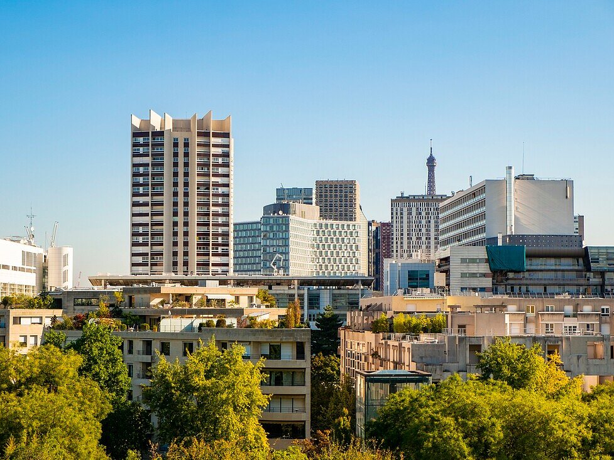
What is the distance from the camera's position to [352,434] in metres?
76.9

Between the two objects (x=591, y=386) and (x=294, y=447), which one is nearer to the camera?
(x=294, y=447)

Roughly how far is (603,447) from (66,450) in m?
34.1

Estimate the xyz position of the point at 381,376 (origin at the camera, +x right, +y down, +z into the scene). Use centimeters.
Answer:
(526, 1038, 7257)

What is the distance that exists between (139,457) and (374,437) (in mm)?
17003

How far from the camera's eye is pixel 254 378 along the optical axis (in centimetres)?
7406

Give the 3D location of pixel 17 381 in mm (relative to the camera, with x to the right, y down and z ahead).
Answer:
(-21173, 11117, 74780)

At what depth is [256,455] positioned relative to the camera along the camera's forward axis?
6218 cm

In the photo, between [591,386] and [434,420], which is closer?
[434,420]

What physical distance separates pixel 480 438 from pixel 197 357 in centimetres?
2304

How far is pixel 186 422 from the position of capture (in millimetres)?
71924

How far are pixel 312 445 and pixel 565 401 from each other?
1800cm

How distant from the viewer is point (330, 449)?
60.8 metres

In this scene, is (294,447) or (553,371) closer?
(294,447)

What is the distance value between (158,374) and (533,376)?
91.5ft

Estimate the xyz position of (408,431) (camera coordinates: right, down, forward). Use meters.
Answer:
(6.40, 12.76, 64.76)

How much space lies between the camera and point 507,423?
62.9 meters

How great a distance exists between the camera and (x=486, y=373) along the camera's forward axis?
78.8 m

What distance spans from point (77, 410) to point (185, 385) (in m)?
7.73

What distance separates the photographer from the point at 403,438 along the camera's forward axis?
2584 inches

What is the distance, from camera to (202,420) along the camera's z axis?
235ft
